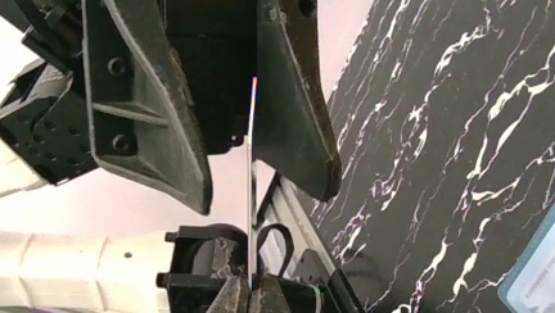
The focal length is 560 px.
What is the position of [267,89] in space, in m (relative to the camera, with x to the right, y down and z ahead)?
(-0.004, -0.026, 0.229)

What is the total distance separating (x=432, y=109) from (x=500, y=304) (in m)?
0.200

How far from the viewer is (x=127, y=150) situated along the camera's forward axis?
221 mm

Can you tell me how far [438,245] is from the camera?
382mm

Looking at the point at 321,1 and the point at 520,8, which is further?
the point at 321,1

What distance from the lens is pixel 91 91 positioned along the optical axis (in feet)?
0.700

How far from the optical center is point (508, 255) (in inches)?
12.37

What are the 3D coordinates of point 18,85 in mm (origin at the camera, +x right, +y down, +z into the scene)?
(-161, -44, 354)

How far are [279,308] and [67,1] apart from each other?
0.228 meters

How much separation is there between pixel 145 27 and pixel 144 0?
0.036 feet

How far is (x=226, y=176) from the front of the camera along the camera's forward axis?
778mm

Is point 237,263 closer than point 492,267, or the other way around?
point 492,267

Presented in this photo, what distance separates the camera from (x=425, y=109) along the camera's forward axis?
0.474 m

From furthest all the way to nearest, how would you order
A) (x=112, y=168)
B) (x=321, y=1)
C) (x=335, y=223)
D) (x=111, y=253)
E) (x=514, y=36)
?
1. (x=321, y=1)
2. (x=335, y=223)
3. (x=111, y=253)
4. (x=514, y=36)
5. (x=112, y=168)

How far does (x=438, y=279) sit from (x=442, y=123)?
0.434 feet

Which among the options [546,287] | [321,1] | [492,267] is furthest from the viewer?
[321,1]

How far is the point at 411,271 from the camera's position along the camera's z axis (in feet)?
1.310

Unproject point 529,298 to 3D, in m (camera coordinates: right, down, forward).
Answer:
(0.127, 0.071, 0.272)

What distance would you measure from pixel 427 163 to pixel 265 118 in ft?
0.797

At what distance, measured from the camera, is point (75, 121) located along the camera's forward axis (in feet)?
1.047

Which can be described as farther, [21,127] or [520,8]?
[520,8]

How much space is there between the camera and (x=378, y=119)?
558 millimetres

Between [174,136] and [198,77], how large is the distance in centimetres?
6.0
